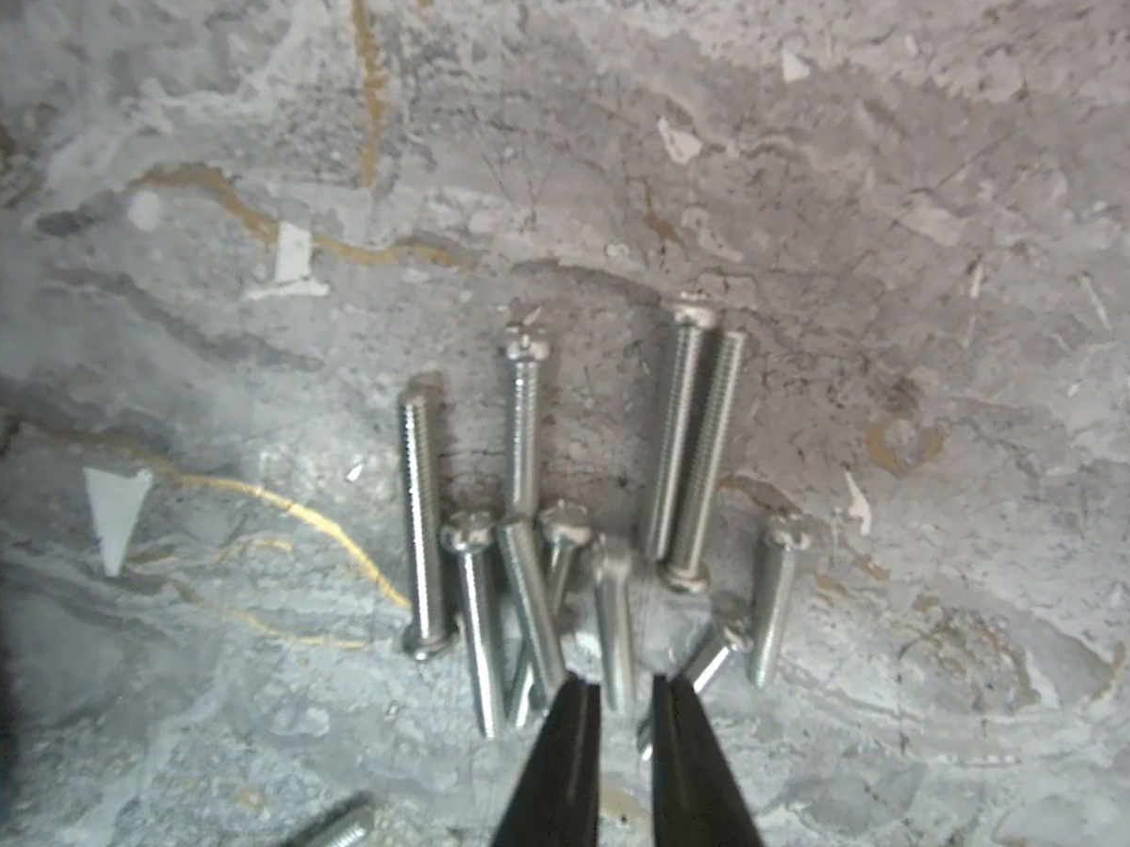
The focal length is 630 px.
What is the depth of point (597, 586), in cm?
11.5
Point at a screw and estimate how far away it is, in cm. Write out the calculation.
Pixel: (683, 573)
Edge pixels: (681, 590), (725, 331)
Size in pixels = √((725 − 681)² + (590 − 331)²) = 263 px
True size ≈ 4.4 cm
Distance from the camera = focal length × true size / size in pixels = 630 × 4.4 / 263 = 10.5 cm
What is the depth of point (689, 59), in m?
0.092
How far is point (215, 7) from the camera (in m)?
0.083
